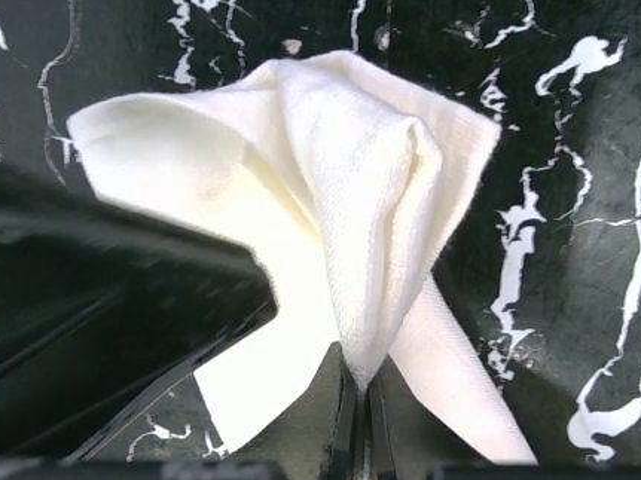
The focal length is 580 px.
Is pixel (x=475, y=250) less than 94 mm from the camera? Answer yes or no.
no
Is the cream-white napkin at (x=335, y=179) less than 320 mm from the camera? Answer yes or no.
yes
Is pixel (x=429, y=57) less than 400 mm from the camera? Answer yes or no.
yes
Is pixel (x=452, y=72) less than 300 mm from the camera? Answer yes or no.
yes
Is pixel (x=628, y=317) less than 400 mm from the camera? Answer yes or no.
yes
